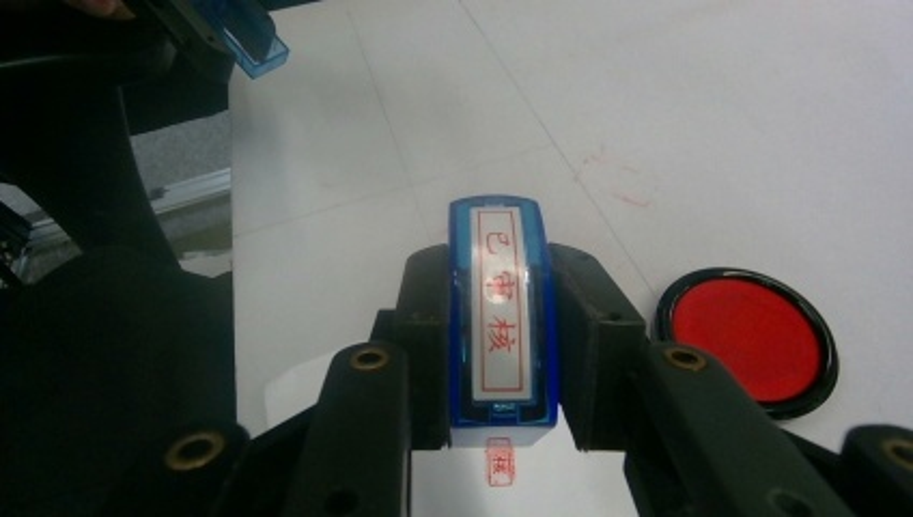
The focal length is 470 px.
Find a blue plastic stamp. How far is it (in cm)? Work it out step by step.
Location: (502, 298)
Opposite edges: (503, 197), (503, 434)
Apparent size = 434 - 197 = 237 px
True size: about 4.6 cm
Distance = focal length * true size / apparent size = 470 * 4.6 / 237 = 9.1 cm
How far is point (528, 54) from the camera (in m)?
0.34
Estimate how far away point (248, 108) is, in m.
0.34
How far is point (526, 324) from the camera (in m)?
0.09
